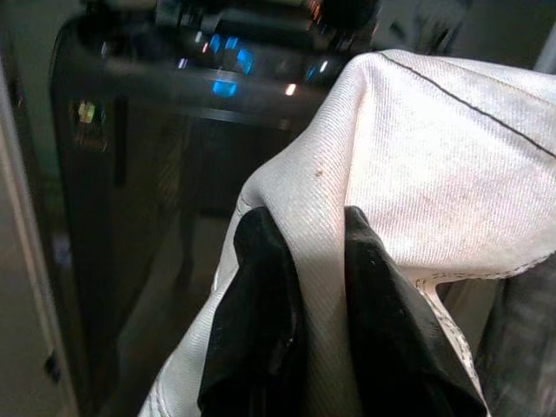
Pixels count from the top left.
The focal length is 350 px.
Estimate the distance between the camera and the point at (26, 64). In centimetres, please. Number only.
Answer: 40
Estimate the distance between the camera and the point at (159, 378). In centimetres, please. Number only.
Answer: 11
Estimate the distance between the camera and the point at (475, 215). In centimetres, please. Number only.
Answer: 11
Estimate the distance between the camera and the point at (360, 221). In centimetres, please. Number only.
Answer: 8
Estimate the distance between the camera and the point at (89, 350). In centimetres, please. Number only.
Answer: 59
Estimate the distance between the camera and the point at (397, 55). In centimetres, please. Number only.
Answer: 12
